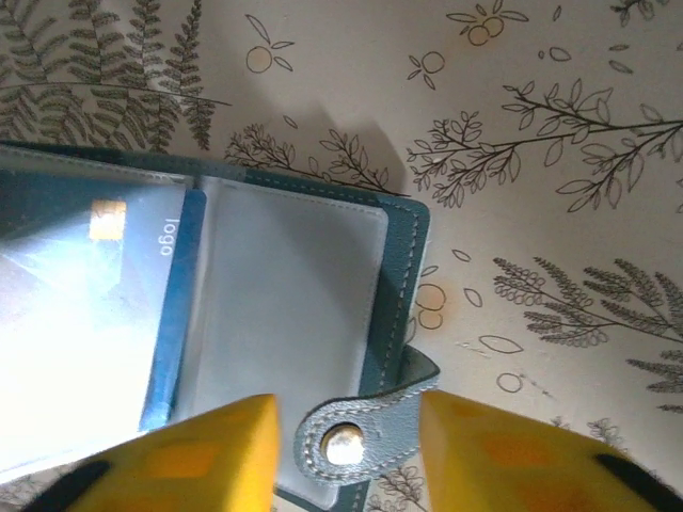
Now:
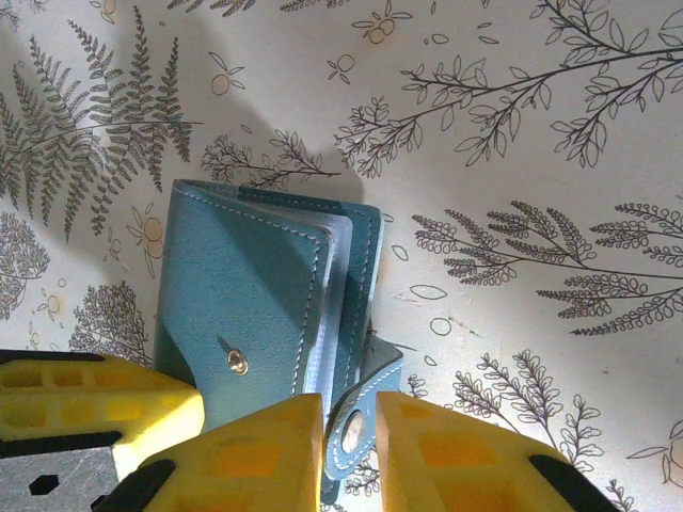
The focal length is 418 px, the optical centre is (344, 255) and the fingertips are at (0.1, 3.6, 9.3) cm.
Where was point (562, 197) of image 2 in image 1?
[676, 264]
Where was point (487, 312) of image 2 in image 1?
[566, 374]
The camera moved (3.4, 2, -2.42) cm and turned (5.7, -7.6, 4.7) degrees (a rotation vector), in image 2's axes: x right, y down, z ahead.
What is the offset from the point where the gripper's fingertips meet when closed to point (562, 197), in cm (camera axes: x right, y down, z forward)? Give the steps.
Match in image 1: (676, 264)
Lens distortion: small
Without the rotation = (676, 264) rotated by (-5.7, 7.6, -4.7) degrees = (781, 276)
Parallax in x = 781 - 562 = 219 px
Pixels from centre = 781 - 344 = 437 px
Depth = (focal length × move right - pixels from centre × move ahead) / parallax = (418 × 3.4 - 437 × (-2.42)) / 219 = (1421.2 - (-1057.54)) / 219 = 2478.74 / 219 = 11.3 cm
Right of the camera = (x - centre x) × depth / focal length = (562 - 344) × 11.3 / 418 = 5.9 cm
Down from the camera = (y - centre y) × depth / focal length = (197 - 255) × 11.3 / 418 = -1.6 cm
From the fingertips = (right, down, depth) - fingertips = (5.9, -1.6, 11.3) - (0.1, 3.6, 9.3) = (5.8, -5.2, 2.0) cm
If I closed now, would that point be between the fingertips? no
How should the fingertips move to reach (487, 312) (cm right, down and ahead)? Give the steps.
Match in image 1: (566, 374)
Lens distortion: small
Without the rotation = (566, 374) rotated by (-5.7, 7.6, -4.7) degrees = (665, 410)
Parallax in x = 665 - 487 = 178 px
Pixels from centre = 665 - 344 = 321 px
Depth = (focal length × move right - pixels from centre × move ahead) / parallax = (418 × 3.4 - 321 × (-2.42)) / 178 = (1421.2 - (-776.82)) / 178 = 2198.02 / 178 = 12.3 cm
Right of the camera = (x - centre x) × depth / focal length = (487 - 344) × 12.3 / 418 = 4.2 cm
Down from the camera = (y - centre y) × depth / focal length = (312 - 255) × 12.3 / 418 = 1.7 cm
From the fingertips = (right, down, depth) - fingertips = (4.2, 1.7, 12.3) - (0.1, 3.6, 9.3) = (4.1, -1.9, 3.0) cm
If I closed now, would that point be between the fingertips? no
